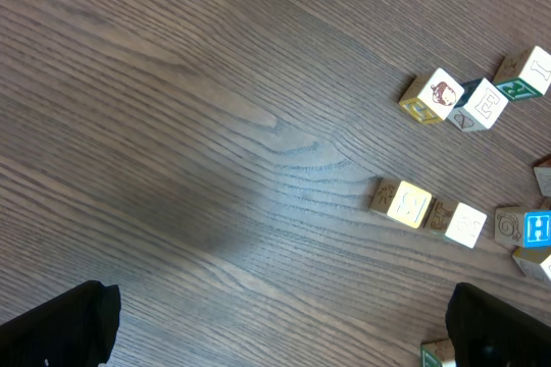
1. What width must the gripper clear to close on the yellow cube seen at (402, 202), in inches?
1.2
2. Whats the length of the yellow cube seen at (402, 202)
I need it in inches.
1.7
3. Tell me how far into the scene the yellow cube seen at (402, 202) sits, measured from the camera. I need it in inches.
10.3
